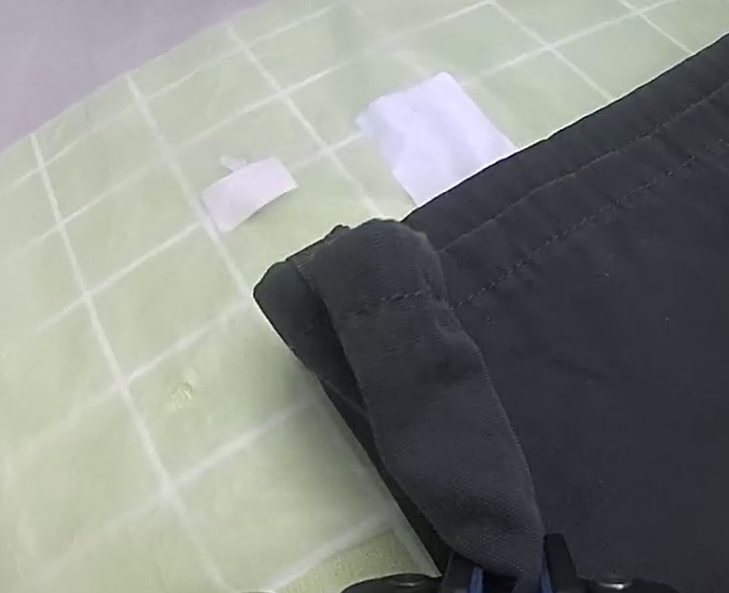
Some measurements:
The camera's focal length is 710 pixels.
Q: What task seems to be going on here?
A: The gripper seems to be folding or moving a dark piece of fabric.
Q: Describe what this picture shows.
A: A gripper at the bottom edge holds part of a dark stitched fabric item lying on a light green sheet with white grid lines, with two small white pieces nearby.
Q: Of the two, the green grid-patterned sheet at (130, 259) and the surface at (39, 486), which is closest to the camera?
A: The surface at (39, 486)
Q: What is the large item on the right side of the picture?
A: A dark piece of clothing or fabric
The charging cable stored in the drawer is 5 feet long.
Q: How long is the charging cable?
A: 5 feet
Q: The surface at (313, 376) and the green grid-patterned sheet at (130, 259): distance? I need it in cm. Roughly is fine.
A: Approximately 8cm
